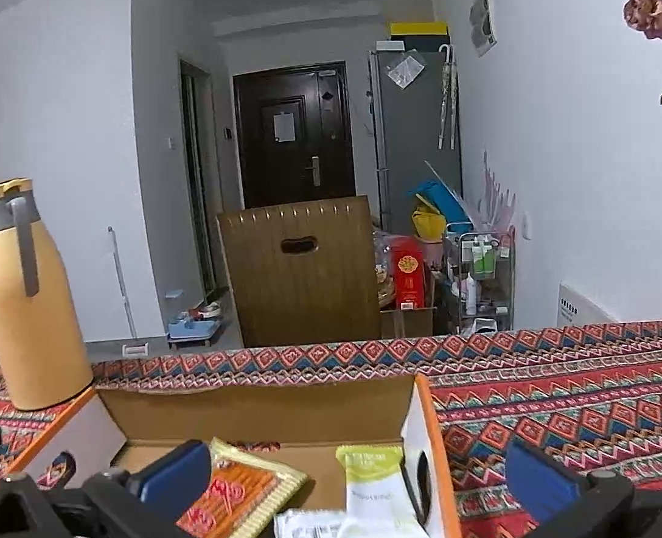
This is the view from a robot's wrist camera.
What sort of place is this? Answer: It looks like a room in a home, with a dark front door at the back.
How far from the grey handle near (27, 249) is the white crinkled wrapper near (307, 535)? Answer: 0.46 meters
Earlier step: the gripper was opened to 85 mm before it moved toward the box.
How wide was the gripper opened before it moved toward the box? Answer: 85 mm
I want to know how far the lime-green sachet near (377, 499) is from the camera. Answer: 0.26 meters
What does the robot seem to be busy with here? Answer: It seems to be putting packets into a cardboard box or taking them out.
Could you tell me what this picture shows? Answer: Two dark grippers with blue parts reach in near an open box of packets on a patterned tablecloth, with a yellow jug to the left and a door and fridge behind.
